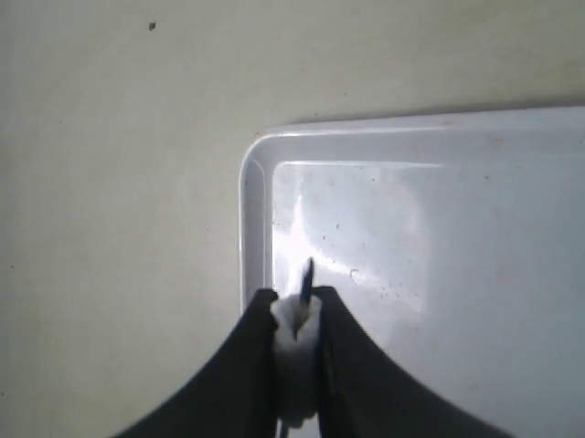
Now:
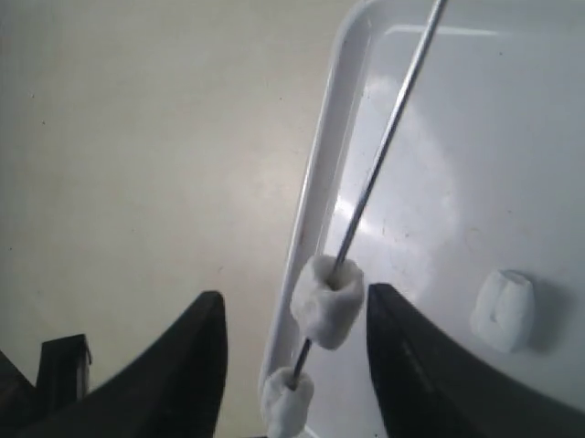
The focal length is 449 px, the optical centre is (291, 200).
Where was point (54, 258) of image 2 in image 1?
[41, 403]
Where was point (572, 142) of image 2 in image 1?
[448, 257]
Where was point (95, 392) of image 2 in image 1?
on the gripper
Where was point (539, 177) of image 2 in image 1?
[430, 291]
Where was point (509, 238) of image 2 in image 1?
[422, 352]
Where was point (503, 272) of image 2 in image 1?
hidden
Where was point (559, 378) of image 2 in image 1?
out of view
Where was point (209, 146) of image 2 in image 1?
[156, 279]
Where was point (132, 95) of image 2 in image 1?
[82, 235]
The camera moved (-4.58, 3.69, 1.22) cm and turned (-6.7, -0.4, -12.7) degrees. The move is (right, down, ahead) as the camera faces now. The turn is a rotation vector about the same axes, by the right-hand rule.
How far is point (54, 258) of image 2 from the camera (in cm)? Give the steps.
Same point in image 1: (41, 403)
Lens distortion: small
Corrected for the turn = (41, 403) rotated by (6.7, 0.4, 12.7) degrees = (23, 286)
Parallax in x = 23 - 54 = -31 px
Pixels from centre = 23 - 291 = -268 px
Depth = (focal length · move right - pixels from centre · move ahead) / parallax = (449 · (-4.58) - (-268) · 1.22) / (-31) = (-2056.42 - (-326.96)) / (-31) = -1729.46 / (-31) = 55.8 cm
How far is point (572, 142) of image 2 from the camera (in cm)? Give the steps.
Same point in image 1: (448, 257)
Lens distortion: small
Corrected for the turn = (448, 257) rotated by (6.7, 0.4, 12.7) degrees = (439, 238)
Parallax in x = 439 - 572 = -133 px
Pixels from centre = 439 - 291 = 148 px
Depth = (focal length · move right - pixels from centre · move ahead) / parallax = (449 · (-4.58) - 148 · 1.22) / (-133) = (-2056.42 - 180.56) / (-133) = -2236.98 / (-133) = 16.8 cm
